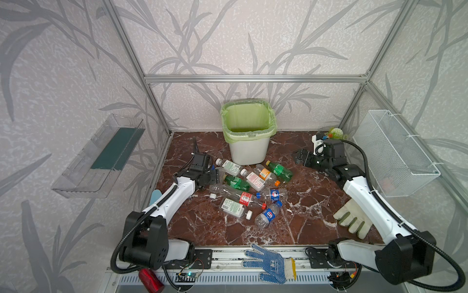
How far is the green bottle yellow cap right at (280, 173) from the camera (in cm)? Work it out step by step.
Endpoints: (269, 167), (292, 179)
Physical span: about 13.7 cm
Span in the image = sqrt((292 - 269)^2 + (179 - 167)^2) = 26 px
Focal length: about 180 px
Distance = focal length * physical span / span in the image = 180 * 13.7 / 26 = 94.8 cm
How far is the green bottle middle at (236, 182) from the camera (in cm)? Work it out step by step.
Endpoints: (223, 176), (249, 188)
Physical span: about 16.0 cm
Span in the image = sqrt((249 - 223)^2 + (188 - 176)^2) = 29 px
Distance = focal length * physical span / span in the image = 180 * 16.0 / 29 = 99.3 cm
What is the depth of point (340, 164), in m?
0.611
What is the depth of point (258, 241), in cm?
79.6
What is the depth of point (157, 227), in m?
0.418
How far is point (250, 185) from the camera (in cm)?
95.3
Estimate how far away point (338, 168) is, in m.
0.570
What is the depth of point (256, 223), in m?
0.818
